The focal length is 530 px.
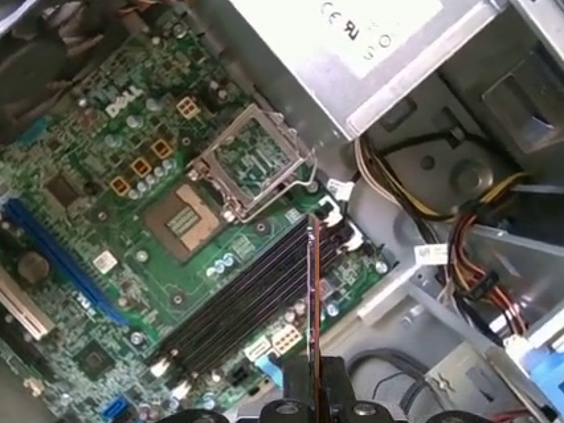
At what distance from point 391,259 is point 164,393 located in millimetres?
183

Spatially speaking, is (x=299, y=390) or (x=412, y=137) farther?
(x=412, y=137)

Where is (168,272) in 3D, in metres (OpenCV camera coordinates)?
(-0.076, 0.041, 0.352)

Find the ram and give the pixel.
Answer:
(314, 317)

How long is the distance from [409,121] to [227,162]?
0.417ft

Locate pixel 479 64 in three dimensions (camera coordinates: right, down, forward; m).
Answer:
(0.109, -0.081, 0.292)

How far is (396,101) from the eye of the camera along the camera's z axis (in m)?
0.206

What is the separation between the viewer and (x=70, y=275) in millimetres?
344

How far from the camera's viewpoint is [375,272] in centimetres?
35.6

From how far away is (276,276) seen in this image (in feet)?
1.141

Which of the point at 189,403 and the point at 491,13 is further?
the point at 189,403

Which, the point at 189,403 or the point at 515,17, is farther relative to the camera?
the point at 189,403

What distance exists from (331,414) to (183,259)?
0.788 feet

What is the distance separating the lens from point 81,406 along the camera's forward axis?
357mm

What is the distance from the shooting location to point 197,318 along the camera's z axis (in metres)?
0.348

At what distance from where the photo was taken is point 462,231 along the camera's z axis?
317 mm

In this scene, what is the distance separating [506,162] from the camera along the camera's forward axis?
1.178ft

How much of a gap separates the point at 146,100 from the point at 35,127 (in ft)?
0.246
